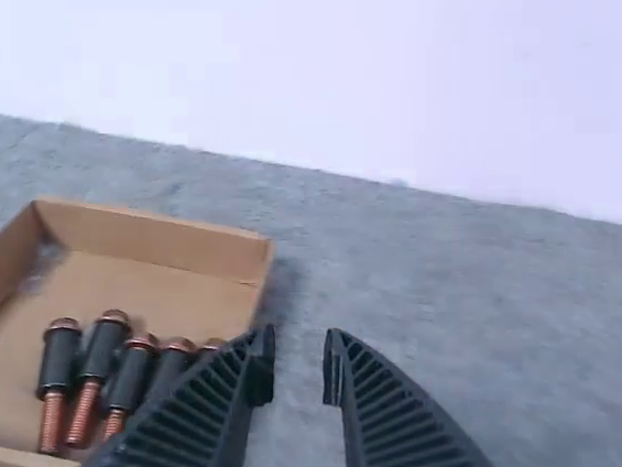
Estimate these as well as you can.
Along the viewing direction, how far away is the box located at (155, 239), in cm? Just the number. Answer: 31.2
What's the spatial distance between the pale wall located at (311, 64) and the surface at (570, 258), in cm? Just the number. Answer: 23.7
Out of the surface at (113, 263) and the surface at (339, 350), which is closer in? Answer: surface at (339, 350)
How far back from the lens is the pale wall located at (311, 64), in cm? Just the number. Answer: 36.8
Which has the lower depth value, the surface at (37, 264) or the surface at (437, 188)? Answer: surface at (37, 264)
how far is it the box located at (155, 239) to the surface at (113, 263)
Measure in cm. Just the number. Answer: 3.8
